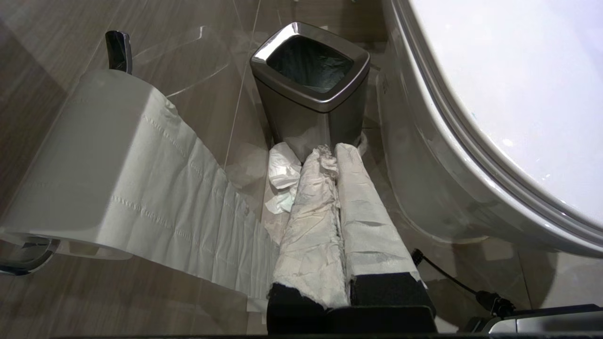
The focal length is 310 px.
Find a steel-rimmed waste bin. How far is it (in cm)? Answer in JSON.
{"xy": [310, 94], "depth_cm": 58.7}
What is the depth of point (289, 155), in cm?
83.6
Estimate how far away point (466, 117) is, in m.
0.35
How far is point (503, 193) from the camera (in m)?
0.34
